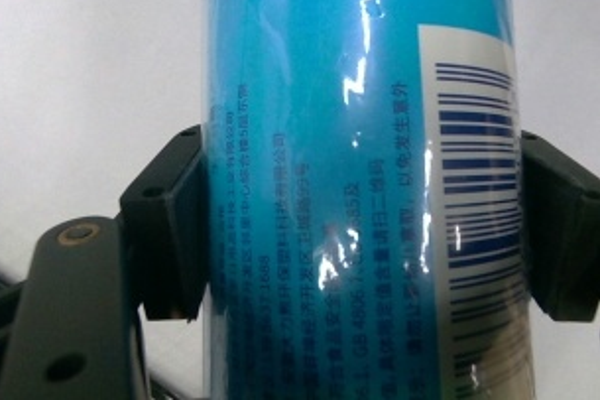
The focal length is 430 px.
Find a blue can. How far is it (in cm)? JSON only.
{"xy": [368, 286], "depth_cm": 6.7}
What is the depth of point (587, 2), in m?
0.177
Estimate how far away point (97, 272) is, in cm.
6.3
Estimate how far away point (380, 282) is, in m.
0.067
